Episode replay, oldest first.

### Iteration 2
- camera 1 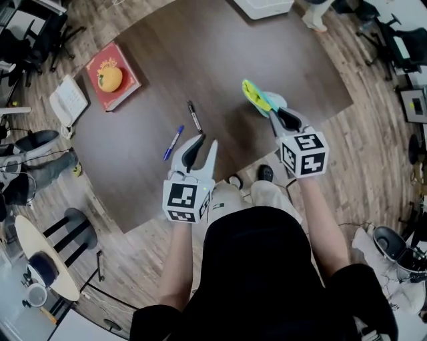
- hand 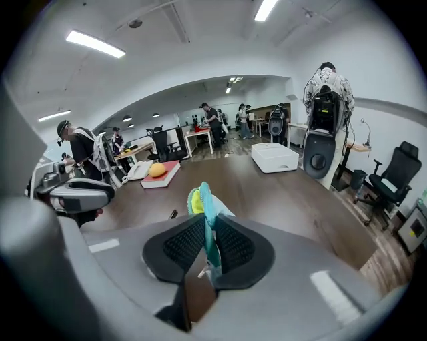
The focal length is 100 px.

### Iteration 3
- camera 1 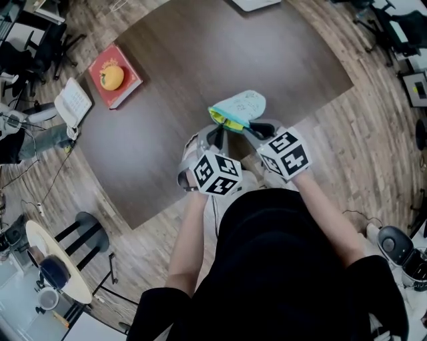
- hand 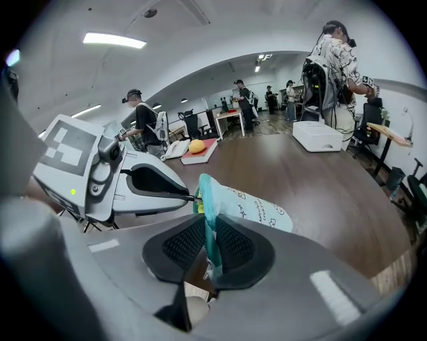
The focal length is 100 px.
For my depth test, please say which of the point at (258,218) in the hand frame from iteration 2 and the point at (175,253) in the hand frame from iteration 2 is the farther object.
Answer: the point at (258,218) in the hand frame from iteration 2
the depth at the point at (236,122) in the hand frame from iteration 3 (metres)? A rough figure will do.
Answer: 3.9 meters
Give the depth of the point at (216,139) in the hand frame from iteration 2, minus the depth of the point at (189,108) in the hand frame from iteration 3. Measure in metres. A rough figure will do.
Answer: -1.4 meters
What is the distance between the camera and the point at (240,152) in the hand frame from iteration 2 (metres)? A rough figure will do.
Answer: 3.0 meters
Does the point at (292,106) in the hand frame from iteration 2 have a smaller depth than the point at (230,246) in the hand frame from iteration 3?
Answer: no
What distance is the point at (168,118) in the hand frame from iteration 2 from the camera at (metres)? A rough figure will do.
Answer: 4.8 meters
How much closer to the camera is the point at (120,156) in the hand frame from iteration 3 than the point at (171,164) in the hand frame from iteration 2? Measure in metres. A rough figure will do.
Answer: 0.6 meters
